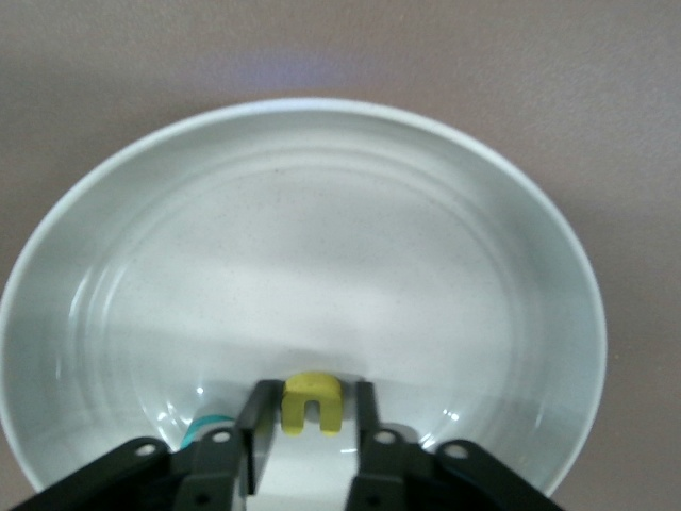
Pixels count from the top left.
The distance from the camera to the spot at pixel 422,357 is 0.156 metres.
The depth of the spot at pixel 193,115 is 0.127 metres.
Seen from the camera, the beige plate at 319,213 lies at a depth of 0.135 metres.
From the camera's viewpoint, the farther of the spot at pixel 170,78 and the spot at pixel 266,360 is the spot at pixel 266,360.
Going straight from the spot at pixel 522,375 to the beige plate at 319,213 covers 0.099 metres.
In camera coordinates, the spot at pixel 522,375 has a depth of 0.156 metres.
